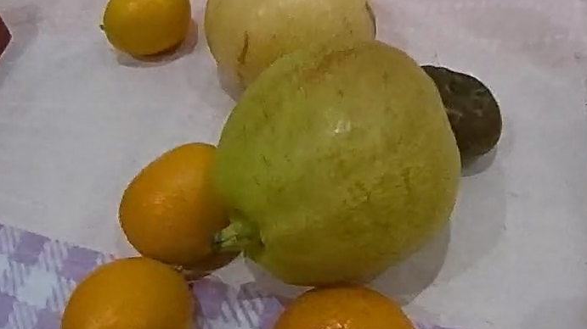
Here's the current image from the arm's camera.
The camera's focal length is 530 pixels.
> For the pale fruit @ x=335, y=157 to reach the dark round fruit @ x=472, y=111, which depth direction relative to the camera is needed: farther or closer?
farther
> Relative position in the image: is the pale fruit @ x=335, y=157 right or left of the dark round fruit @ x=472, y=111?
left
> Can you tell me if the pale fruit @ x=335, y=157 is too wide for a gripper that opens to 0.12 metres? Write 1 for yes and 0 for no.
0
